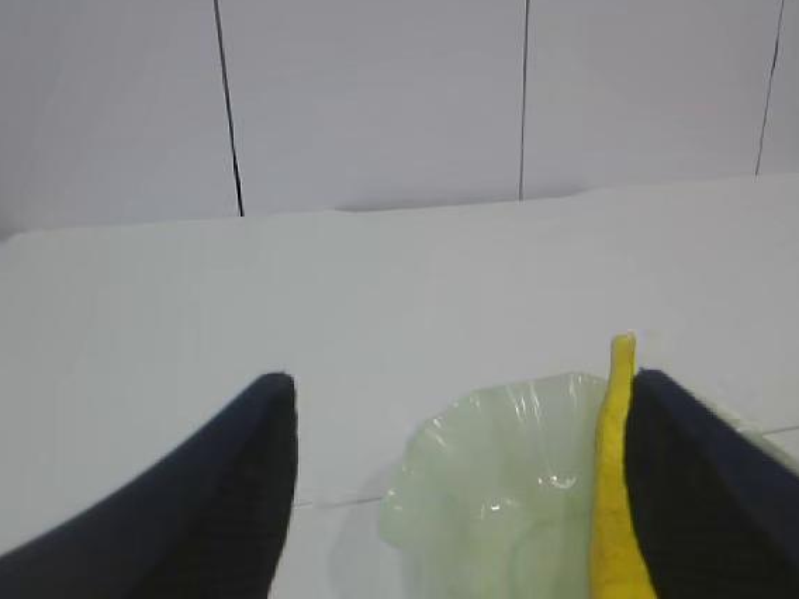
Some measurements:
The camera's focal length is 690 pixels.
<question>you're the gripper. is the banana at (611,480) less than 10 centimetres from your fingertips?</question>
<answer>Nope</answer>
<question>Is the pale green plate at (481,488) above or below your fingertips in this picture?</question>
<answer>Below</answer>
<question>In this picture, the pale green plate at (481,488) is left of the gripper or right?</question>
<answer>right</answer>
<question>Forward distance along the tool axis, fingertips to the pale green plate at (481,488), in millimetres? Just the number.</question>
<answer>208</answer>
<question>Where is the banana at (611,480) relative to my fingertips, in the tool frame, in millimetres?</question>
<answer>right 84, down 183, forward 203</answer>
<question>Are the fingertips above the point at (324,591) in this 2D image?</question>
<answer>Yep</answer>
